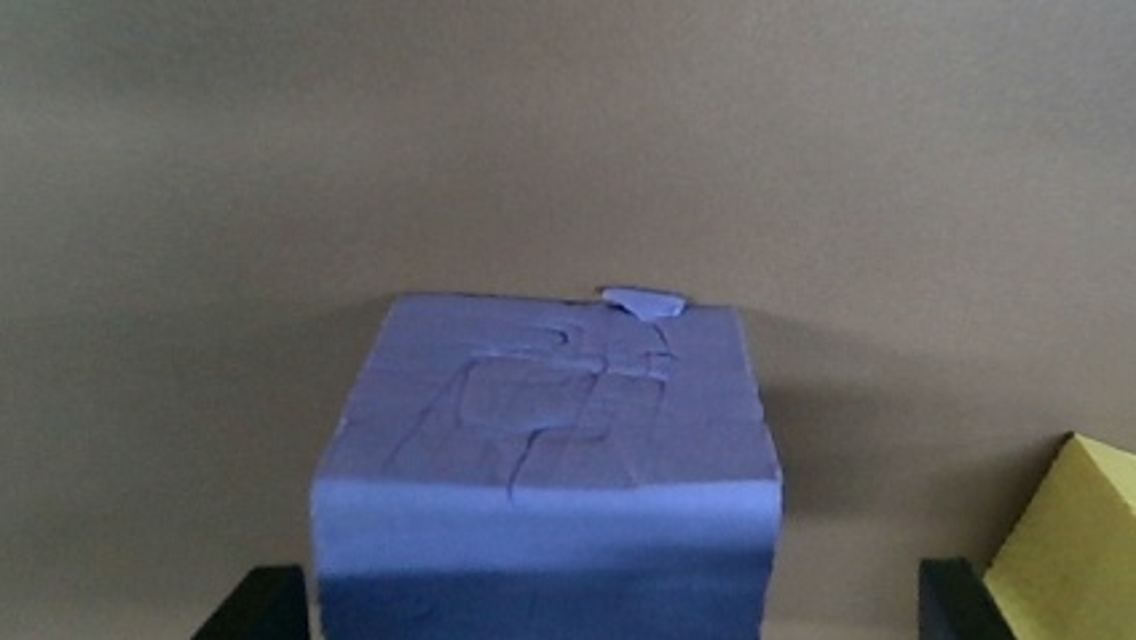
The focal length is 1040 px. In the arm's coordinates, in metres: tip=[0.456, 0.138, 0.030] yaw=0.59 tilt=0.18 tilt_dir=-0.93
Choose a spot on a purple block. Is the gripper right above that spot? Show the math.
Purple block: at (545, 593)
Going straight down, the gripper lands at: (616, 574)
Error right in the image ≈ -0.007 m
Error up in the image ≈ 0.014 m
Image right, in the arm's axes = (cos(yaw), sin(yaw)) = (cos(0.59), sin(0.59)) = (0.831, 0.556)
Image up, in the arm's axes = (-sin(yaw), cos(yaw)) = (-0.556, 0.831)
Move = error right × image right + error up × image up = -0.007 × (0.831, 0.556) + 0.014 × (-0.556, 0.831) = (-0.014, 0.008) m
Goal = tip + move = (0.456, 0.138) + (-0.014, 0.008) = (0.442, 0.146) m
Distance to move = √((-0.014)² + 0.008²) = 0.016 m
Lined up (within 0.02 m)? 0.016 < 0.02, so yes
